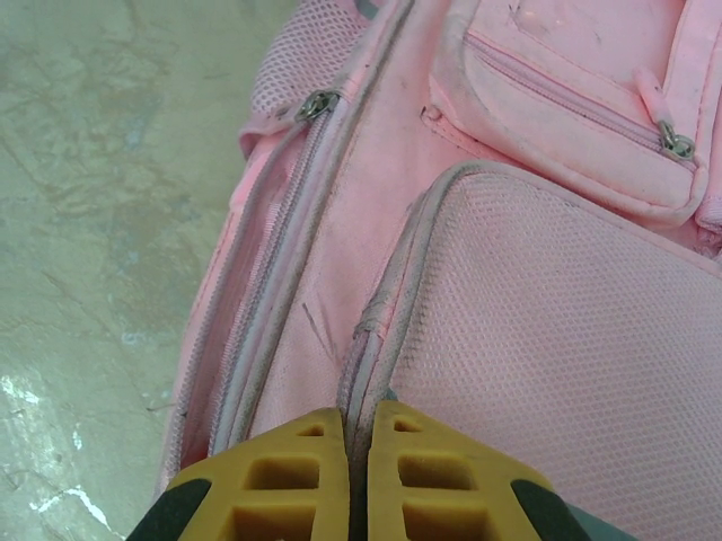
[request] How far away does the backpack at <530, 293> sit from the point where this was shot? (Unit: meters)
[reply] 0.124 m
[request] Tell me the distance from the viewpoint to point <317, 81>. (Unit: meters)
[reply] 0.154 m
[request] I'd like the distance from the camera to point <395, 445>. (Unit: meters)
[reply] 0.074 m
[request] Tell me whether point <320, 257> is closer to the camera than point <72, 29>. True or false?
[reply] True
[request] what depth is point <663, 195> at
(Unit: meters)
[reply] 0.163 m
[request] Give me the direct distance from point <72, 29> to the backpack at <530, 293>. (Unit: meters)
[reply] 0.275 m
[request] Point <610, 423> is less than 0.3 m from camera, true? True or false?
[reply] True
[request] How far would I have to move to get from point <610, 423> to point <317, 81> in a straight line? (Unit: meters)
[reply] 0.141 m
